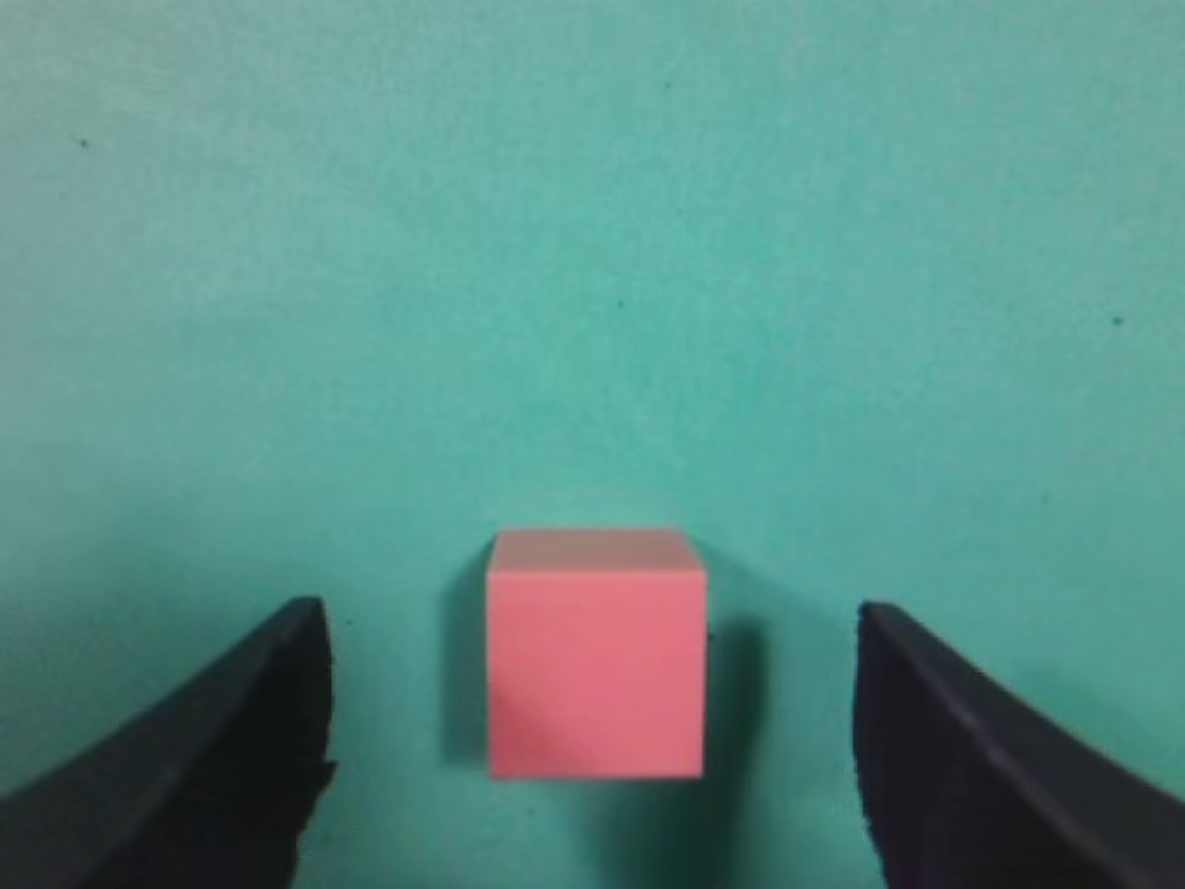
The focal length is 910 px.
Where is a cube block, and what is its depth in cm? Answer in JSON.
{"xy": [593, 652], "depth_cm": 14.1}
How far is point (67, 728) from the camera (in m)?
0.173
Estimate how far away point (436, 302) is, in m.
0.169
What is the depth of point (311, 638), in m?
0.107
